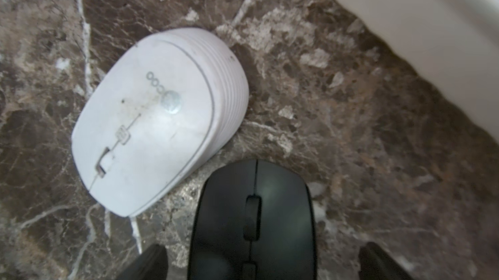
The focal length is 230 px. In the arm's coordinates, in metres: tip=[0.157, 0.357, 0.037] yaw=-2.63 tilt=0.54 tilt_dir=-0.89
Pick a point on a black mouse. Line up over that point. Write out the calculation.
Black mouse: pixel (251, 261)
Where the gripper would land: (260, 257)
Error right in the picture ≈ -0.004 m
Error up in the picture ≈ -0.001 m
Picture right, in the arm's axes = (cos(yaw), sin(yaw)) = (cos(-2.63), sin(-2.63)) = (-0.872, -0.490)
Picture up, in the arm's axes = (-sin(yaw), cos(yaw)) = (0.490, -0.872)
Move = error right × picture right + error up × picture up = -0.004 × (-0.872, -0.490) + (-0.001) × (0.490, -0.872) = (0.003, 0.003) m
Goal = tip + move = (0.157, 0.357) + (0.003, 0.003) = (0.160, 0.360) m
Length of the move = √(0.003² + 0.003²) = 0.004 m
Lined up already (within 0.02 m)? 0.004 < 0.02, so yes
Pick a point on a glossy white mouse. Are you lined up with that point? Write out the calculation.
Glossy white mouse: pixel (164, 110)
Where the gripper would land: (260, 257)
Error right in the picture ≈ -0.041 m
Error up in the picture ≈ 0.057 m
Picture right, in the arm's axes = (cos(yaw), sin(yaw)) = (cos(-2.63), sin(-2.63)) = (-0.872, -0.490)
Picture up, in the arm's axes = (-sin(yaw), cos(yaw)) = (0.490, -0.872)
Move = error right × picture right + error up × picture up = -0.041 × (-0.872, -0.490) + 0.057 × (0.490, -0.872) = (0.064, -0.030) m
Goal = tip + move = (0.157, 0.357) + (0.064, -0.030) = (0.221, 0.327) m
Length of the move = √(0.064² + (-0.030)²) = 0.071 m
Lined up (within 0.02 m)? 0.071 ≥ 0.02, so no
